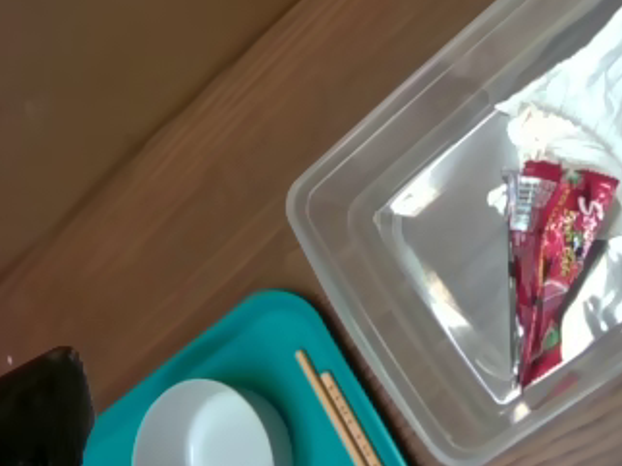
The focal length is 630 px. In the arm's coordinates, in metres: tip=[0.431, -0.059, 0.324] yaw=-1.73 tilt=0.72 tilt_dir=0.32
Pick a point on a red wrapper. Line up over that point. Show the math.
Red wrapper: pixel (561, 198)
Spot straight below the gripper: (586, 306)
Error right in the picture ≈ -0.006 m
Error up in the picture ≈ 0.064 m
Picture right, in the arm's axes = (cos(yaw), sin(yaw)) = (cos(-1.73), sin(-1.73)) = (-0.159, -0.987)
Picture up, in the arm's axes = (-sin(yaw), cos(yaw)) = (0.987, -0.159)
Move = error right * picture right + error up * picture up = -0.006 * (-0.159, -0.987) + 0.064 * (0.987, -0.159) = (0.064, -0.004) m
New position = tip + move = (0.431, -0.059) + (0.064, -0.004) = (0.495, -0.063) m
Length of the move = sqrt(0.064^2 + (-0.004)^2) = 0.064 m
Already lined up (within 0.02 m)? 0.064 >= 0.02, so no
